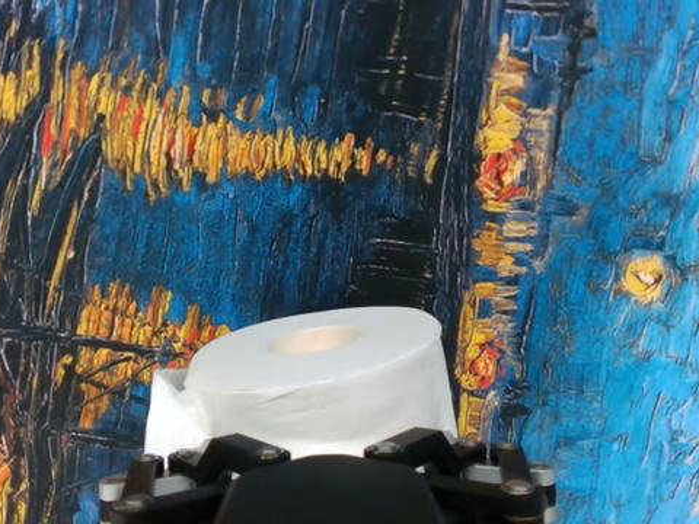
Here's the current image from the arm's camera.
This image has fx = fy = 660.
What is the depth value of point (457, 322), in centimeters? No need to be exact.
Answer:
36 centimeters
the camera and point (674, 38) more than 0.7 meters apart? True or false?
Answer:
false
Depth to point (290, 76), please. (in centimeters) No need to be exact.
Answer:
35 centimeters
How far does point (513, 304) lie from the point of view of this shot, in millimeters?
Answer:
363 millimeters
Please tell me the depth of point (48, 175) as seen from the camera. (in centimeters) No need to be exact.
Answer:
35 centimeters
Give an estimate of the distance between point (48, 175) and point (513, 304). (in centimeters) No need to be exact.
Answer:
26 centimeters
